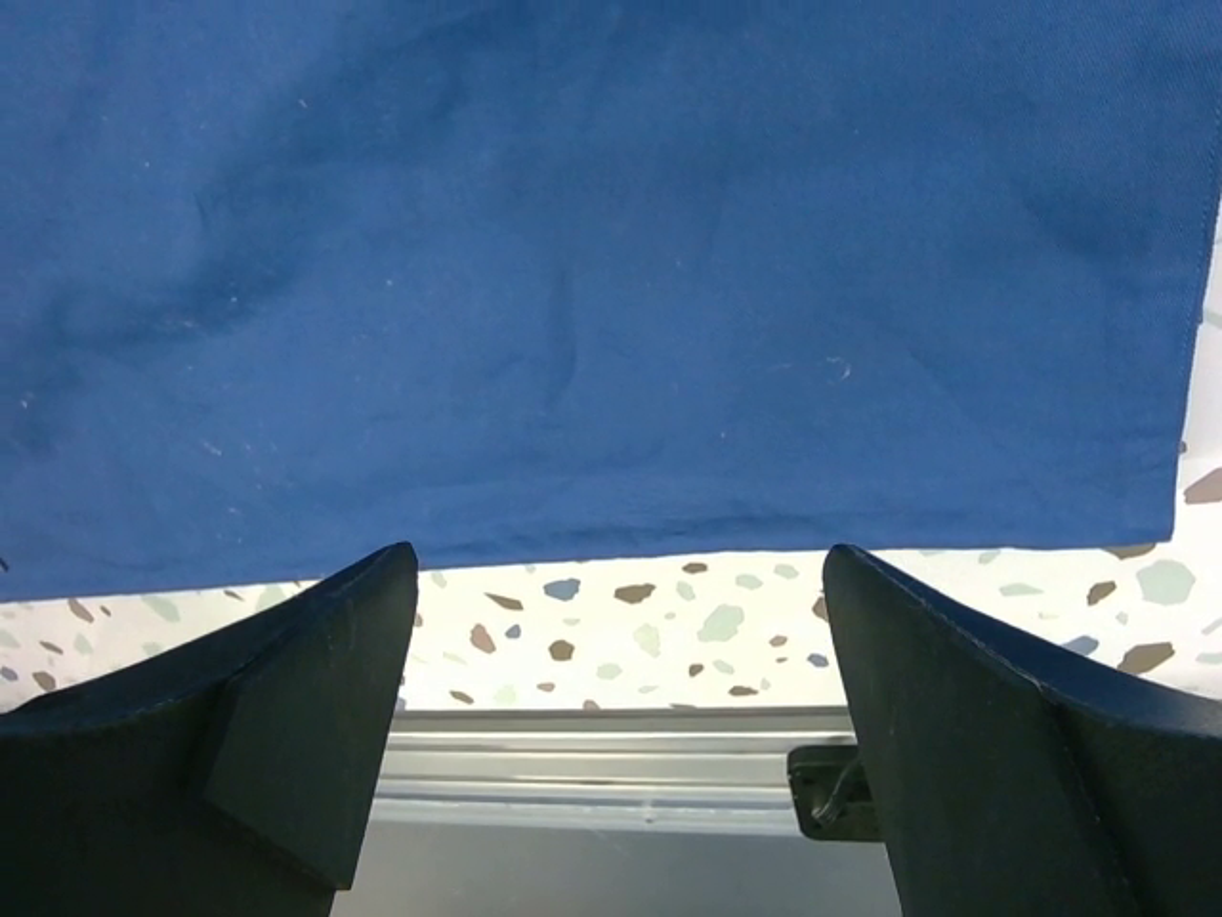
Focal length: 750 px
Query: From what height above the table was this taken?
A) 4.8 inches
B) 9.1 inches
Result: B
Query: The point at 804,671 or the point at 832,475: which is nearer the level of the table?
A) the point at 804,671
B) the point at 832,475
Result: A
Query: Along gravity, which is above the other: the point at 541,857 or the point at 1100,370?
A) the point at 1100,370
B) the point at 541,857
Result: A
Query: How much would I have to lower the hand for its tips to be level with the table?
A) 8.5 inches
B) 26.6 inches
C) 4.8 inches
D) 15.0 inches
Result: C
